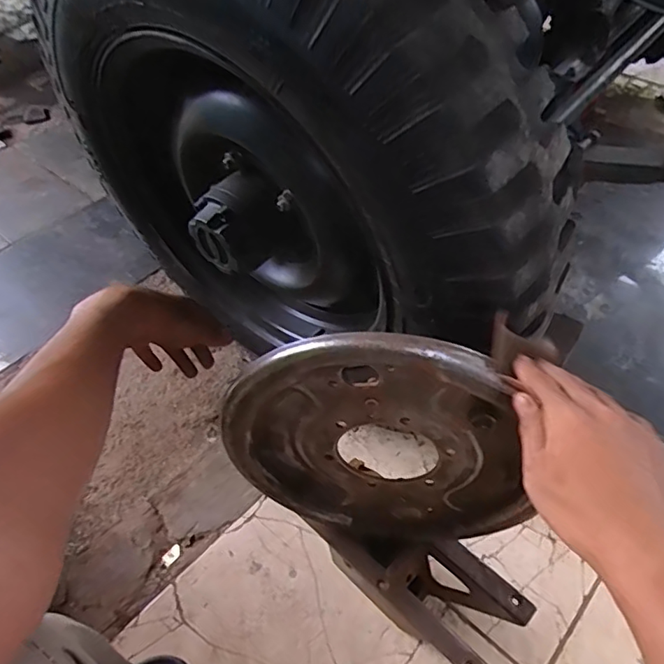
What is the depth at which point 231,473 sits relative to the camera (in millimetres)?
797

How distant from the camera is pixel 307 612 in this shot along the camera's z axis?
2.221 feet

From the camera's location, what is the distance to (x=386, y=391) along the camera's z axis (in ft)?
1.43

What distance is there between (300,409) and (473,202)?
0.22 m

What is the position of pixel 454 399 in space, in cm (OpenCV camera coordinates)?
(9.7, 5.3, 43.8)

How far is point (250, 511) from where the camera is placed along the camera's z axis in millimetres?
763

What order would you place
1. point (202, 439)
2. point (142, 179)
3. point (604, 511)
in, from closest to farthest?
point (604, 511)
point (142, 179)
point (202, 439)

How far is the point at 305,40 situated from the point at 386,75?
0.06m

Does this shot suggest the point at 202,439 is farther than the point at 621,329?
No

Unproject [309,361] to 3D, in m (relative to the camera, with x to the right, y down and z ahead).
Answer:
(-0.017, 0.022, 0.414)

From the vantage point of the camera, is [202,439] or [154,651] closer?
[154,651]

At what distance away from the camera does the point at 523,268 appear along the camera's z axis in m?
0.44

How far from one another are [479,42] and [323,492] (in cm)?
42.2

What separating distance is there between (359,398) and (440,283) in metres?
0.12

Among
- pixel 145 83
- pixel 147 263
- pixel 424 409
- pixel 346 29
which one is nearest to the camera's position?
pixel 346 29

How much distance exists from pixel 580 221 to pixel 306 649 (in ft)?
3.13

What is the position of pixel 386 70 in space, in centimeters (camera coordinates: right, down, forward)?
(3.6, -17.4, 36.8)

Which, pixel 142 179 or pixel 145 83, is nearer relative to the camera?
pixel 145 83

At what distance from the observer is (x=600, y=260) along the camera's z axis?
107.7 centimetres

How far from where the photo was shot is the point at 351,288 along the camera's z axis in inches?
27.43

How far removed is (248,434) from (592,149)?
558 millimetres

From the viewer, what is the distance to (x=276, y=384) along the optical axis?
0.44 m

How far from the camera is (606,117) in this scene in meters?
1.45
